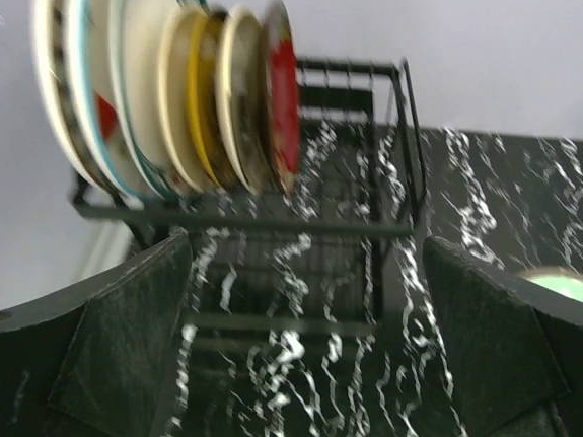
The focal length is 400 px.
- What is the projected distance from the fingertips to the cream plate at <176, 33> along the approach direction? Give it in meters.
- 0.184 meters.
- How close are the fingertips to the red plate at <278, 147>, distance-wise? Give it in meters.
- Around 0.173 meters, I'd say.
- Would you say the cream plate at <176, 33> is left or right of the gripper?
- Easy: left.
